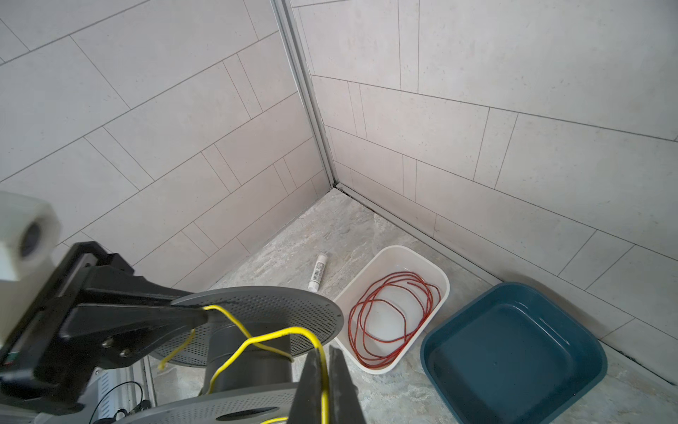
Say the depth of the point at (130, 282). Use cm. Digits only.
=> 17.7
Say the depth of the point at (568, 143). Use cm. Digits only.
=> 30.0
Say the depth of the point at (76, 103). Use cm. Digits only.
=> 43.5
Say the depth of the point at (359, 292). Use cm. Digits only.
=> 55.3
